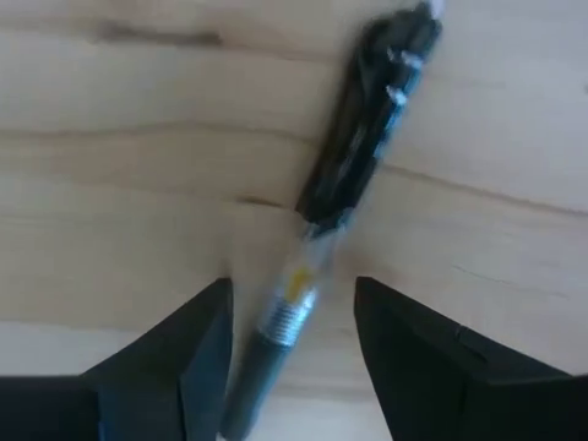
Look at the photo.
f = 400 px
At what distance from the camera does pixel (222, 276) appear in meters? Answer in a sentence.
I'd say 0.110 metres.
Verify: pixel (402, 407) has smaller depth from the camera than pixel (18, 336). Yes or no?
yes
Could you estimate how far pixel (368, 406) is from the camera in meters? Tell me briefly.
Roughly 0.136 metres from the viewpoint.
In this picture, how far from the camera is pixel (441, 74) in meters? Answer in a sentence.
It's 0.097 metres away.
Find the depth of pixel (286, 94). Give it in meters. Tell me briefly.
Close to 0.094 metres.
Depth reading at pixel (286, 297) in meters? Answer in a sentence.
Pixel (286, 297) sits about 0.111 metres away.
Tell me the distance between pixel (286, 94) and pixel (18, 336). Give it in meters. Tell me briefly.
About 0.103 metres.
